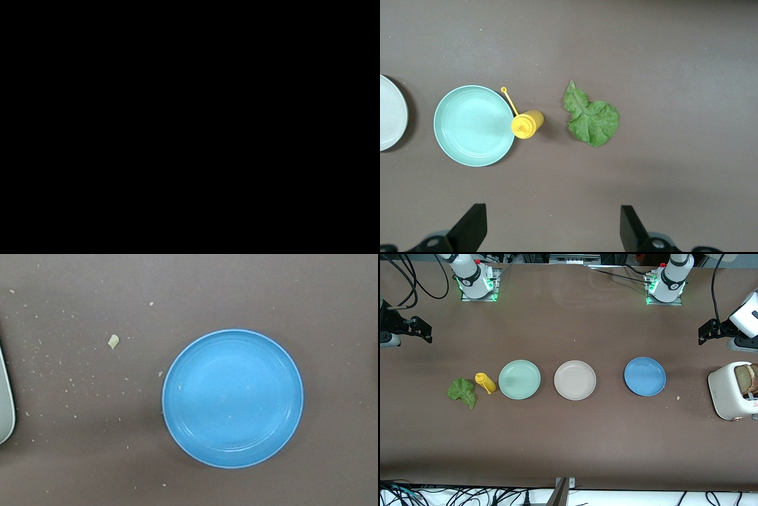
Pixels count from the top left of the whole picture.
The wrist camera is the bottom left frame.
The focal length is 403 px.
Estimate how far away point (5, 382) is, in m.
0.55
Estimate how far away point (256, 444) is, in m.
0.59
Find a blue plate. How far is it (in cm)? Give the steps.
Position in the image: (231, 398)
Edge pixels: (162, 399), (303, 399)
Size in the image = 303 - 162 = 141 px
Actual size ~ 20.0 cm
Depth = focal length * actual size / size in the image = 403 * 20.0 / 141 = 57.2 cm
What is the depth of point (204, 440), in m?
0.59
